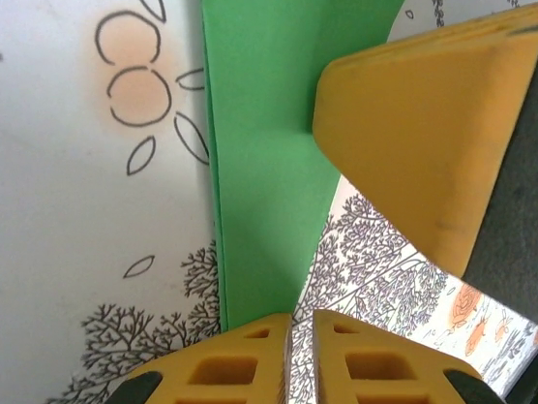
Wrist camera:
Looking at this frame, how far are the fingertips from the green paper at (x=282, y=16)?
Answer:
~7.1cm
